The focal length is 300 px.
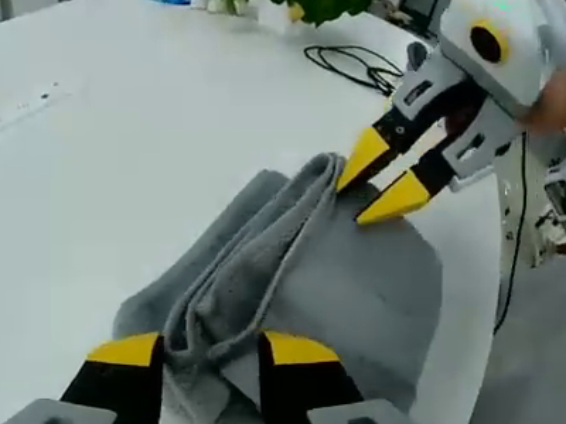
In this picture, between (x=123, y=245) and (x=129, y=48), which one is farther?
(x=129, y=48)

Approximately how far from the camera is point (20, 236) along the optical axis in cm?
16.8

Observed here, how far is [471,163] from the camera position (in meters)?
0.163

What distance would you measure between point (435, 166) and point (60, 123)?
0.355 m

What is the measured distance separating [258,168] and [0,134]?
0.299 metres

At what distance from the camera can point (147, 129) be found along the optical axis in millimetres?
284

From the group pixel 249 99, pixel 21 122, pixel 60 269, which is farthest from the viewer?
pixel 249 99

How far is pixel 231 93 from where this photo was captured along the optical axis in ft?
1.213

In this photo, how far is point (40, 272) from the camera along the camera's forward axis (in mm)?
160

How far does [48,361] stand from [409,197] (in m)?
0.249

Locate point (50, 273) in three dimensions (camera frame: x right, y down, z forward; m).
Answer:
(-0.162, 0.047, 0.163)

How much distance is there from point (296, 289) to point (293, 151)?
0.620 ft

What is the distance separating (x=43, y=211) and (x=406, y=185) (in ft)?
0.895

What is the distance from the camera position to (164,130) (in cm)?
28.9

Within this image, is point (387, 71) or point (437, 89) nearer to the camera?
point (437, 89)

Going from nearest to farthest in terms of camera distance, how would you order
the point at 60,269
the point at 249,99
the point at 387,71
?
the point at 60,269 < the point at 249,99 < the point at 387,71

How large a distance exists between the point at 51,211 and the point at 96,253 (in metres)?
0.061

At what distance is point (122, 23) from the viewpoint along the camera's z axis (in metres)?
0.475

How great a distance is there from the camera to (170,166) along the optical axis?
0.854 ft

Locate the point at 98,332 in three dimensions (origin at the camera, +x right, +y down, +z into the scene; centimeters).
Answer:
(-11.4, 8.0, 15.4)

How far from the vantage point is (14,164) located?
0.203 metres

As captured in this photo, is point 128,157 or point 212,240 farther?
point 128,157

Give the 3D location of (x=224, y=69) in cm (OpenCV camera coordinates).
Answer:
(-8.2, -21.5, 41.2)
